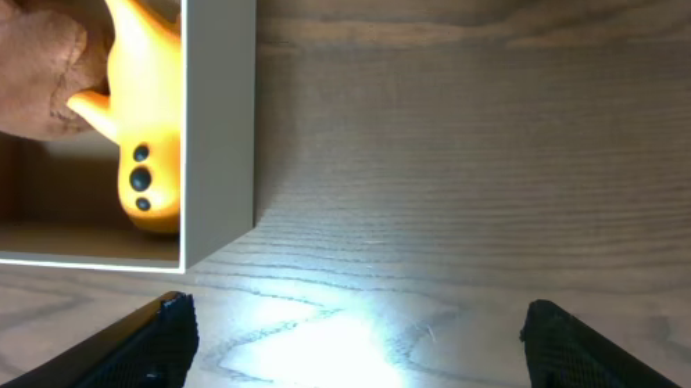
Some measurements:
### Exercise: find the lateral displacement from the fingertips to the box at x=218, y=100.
Close to 0.079 m to the left.

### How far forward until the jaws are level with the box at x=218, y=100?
0.175 m forward.

